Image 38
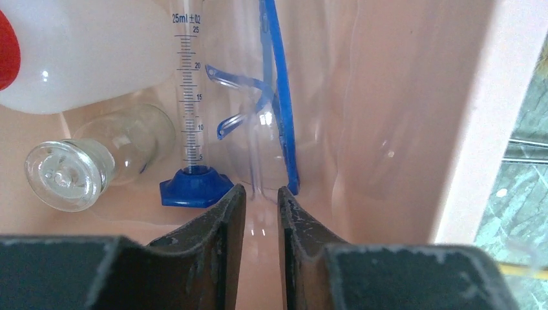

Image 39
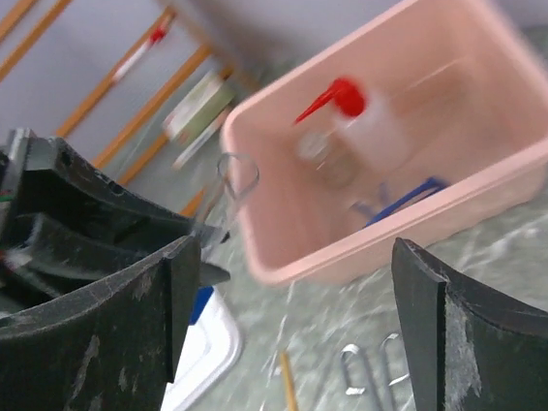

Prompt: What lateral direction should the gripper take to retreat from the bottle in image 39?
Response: left

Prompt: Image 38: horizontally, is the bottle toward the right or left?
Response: left

